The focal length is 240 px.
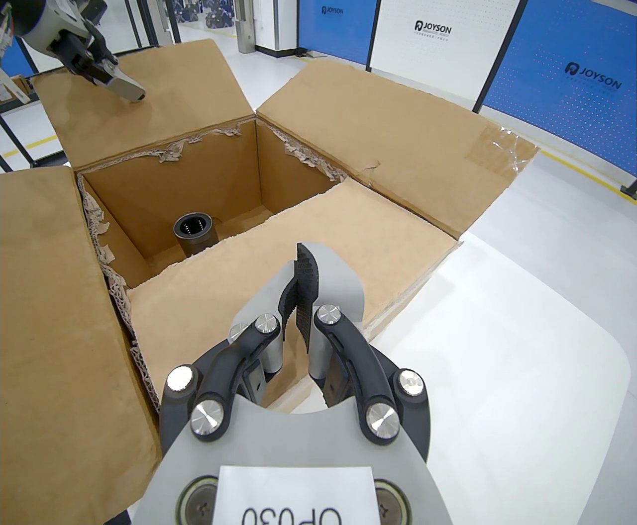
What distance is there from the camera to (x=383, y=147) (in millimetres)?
233

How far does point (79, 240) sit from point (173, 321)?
10.8cm

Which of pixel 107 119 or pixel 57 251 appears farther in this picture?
pixel 107 119

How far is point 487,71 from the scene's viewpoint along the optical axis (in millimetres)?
1912

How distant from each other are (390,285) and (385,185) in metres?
0.104

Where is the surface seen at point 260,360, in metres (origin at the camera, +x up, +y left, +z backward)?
(-0.035, 0.014, -0.083)

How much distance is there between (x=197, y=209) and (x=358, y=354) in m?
0.376

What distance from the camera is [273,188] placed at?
382 mm

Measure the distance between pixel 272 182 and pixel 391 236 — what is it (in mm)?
243

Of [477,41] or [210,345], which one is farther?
[477,41]

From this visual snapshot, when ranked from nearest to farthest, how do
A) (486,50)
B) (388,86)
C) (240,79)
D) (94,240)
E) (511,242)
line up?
1. (94,240)
2. (388,86)
3. (511,242)
4. (486,50)
5. (240,79)

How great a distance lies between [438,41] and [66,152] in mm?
3157

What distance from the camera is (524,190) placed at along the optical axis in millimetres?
1507

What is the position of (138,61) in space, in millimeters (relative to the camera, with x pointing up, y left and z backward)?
(248, 198, -281)

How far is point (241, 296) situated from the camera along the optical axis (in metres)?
0.159

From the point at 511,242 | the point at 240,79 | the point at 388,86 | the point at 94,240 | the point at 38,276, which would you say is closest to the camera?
the point at 38,276

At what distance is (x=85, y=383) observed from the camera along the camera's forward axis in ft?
0.388

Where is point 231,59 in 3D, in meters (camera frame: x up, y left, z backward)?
(2.873, 0.947, -3.269)

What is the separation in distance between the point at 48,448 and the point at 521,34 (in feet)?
10.127

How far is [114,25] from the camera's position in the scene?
8.482 feet

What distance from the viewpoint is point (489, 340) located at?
0.981 feet

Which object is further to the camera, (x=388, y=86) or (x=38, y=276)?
(x=388, y=86)

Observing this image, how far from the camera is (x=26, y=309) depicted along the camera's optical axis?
140 mm
